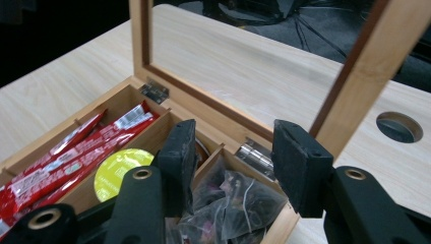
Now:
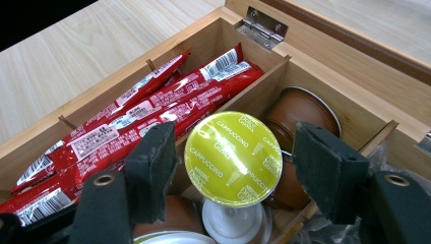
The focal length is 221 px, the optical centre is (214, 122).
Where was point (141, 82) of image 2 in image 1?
[69, 136]
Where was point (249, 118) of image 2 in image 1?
[142, 152]
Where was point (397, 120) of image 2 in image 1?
[225, 142]
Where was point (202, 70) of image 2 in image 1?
[116, 122]
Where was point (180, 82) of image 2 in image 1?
[99, 132]
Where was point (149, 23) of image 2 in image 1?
[88, 83]
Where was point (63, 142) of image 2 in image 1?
[5, 187]
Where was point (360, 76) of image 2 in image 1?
[208, 118]
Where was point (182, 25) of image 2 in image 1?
[115, 83]
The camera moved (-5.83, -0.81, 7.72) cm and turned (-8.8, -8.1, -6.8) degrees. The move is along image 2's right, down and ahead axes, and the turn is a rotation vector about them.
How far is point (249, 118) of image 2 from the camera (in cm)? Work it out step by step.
Match in image 1: (142, 152)
Lens distortion: small
Without the rotation = (142, 152) rotated by (8.8, 8.1, 6.8) degrees = (175, 111)
Parallax in x = 175 - 249 = -74 px
Pixels from centre = 175 - 214 = -39 px
Depth = (focal length × move right - pixels from centre × move ahead) / parallax = (221 × (-5.83) - (-39) × 7.72) / (-74) = (-1288.43 - (-301.08)) / (-74) = -987.35 / (-74) = 13.3 cm
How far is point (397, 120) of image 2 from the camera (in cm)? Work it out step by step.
Match in image 1: (225, 142)
Lens distortion: small
Without the rotation = (225, 142) rotated by (8.8, 8.1, 6.8) degrees = (256, 111)
Parallax in x = 256 - 397 = -141 px
Pixels from centre = 256 - 214 = 42 px
Depth = (focal length × move right - pixels from centre × move ahead) / parallax = (221 × (-5.83) - 42 × 7.72) / (-141) = (-1288.43 - 324.24) / (-141) = -1612.67 / (-141) = 11.4 cm
